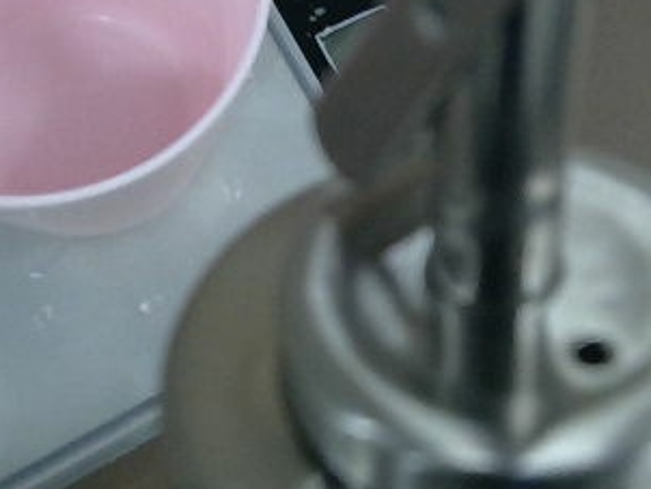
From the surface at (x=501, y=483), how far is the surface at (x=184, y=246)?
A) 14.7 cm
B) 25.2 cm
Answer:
A) 14.7 cm
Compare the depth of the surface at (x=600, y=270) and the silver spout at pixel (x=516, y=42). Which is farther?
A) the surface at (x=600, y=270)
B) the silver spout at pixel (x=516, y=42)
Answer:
A) the surface at (x=600, y=270)
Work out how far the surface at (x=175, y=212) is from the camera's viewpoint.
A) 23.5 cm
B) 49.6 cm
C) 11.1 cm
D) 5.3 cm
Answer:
A) 23.5 cm
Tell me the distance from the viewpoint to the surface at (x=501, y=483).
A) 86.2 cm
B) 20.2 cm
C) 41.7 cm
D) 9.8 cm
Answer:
D) 9.8 cm
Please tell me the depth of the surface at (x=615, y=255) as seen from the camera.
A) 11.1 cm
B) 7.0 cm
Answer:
A) 11.1 cm
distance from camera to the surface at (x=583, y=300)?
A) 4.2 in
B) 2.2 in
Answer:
A) 4.2 in
